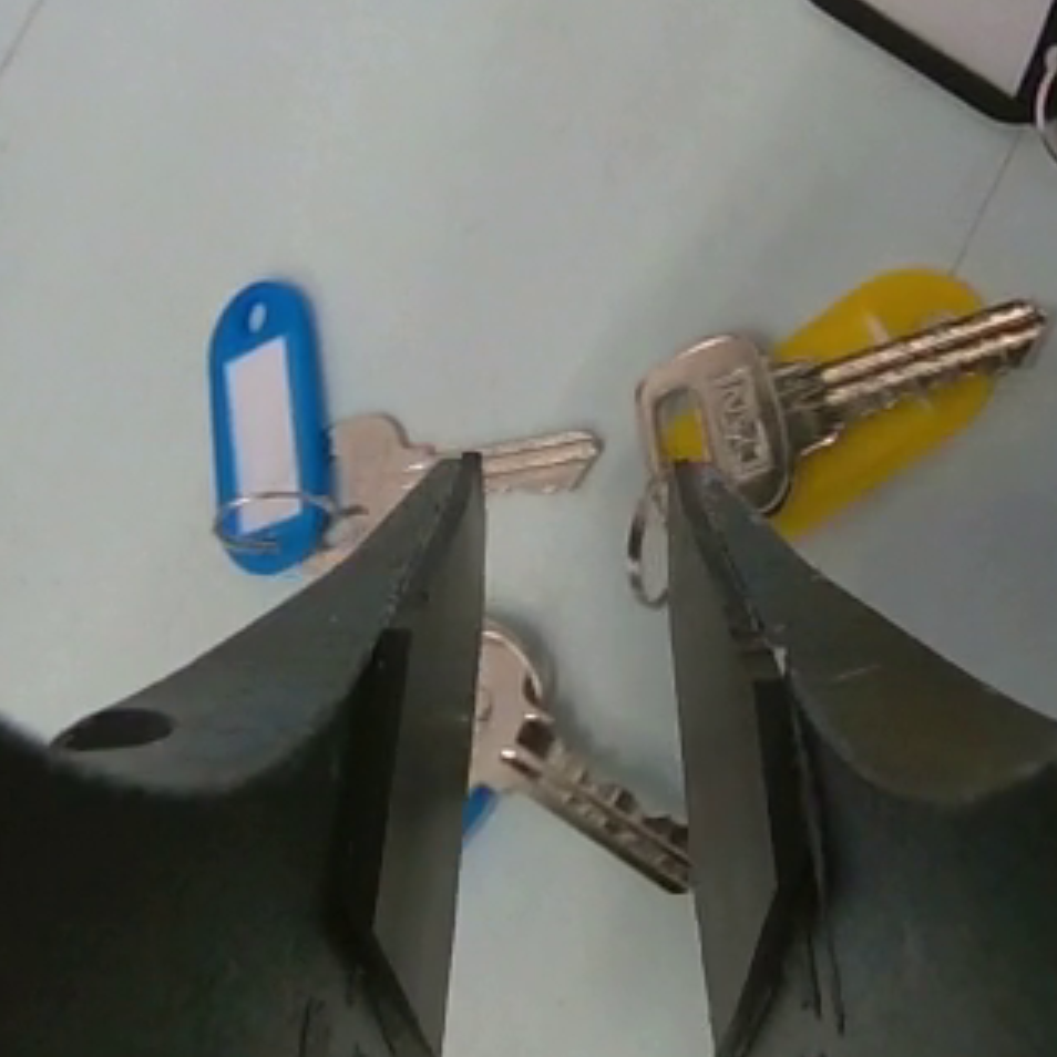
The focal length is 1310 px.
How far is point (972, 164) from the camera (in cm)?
16.5
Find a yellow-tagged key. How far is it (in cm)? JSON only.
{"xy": [905, 300], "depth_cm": 16.3}
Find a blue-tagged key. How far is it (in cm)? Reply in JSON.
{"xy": [260, 353], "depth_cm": 21.4}
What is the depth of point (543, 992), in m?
0.17
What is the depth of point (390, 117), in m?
0.22
